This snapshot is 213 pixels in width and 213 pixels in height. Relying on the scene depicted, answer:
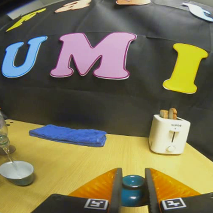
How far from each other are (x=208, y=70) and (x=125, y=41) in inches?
17.31

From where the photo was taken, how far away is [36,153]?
1.257 ft

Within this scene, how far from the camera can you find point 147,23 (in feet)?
1.859

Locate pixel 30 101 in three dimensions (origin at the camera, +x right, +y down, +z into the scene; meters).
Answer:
(-0.441, -0.043, 0.698)

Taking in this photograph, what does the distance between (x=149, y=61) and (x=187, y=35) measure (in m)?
0.289

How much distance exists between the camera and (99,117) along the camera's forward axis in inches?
26.60

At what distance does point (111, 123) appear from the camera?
0.676 m

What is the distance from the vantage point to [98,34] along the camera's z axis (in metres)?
0.617

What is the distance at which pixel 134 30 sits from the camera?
0.585 m

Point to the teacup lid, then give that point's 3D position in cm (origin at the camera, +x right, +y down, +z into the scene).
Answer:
[133, 190], at (2.1, 8.9, 10.2)

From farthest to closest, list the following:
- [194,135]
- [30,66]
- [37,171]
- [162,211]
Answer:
[30,66] → [194,135] → [37,171] → [162,211]

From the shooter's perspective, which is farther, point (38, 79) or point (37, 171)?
point (38, 79)

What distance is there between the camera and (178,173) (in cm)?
29.3

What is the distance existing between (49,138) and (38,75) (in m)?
0.389

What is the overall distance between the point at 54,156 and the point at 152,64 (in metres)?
0.585

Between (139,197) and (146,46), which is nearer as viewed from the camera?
(139,197)

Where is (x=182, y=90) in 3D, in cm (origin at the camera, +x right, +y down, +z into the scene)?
(34.6, -9.5, 55.7)

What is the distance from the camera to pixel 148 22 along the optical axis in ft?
1.854
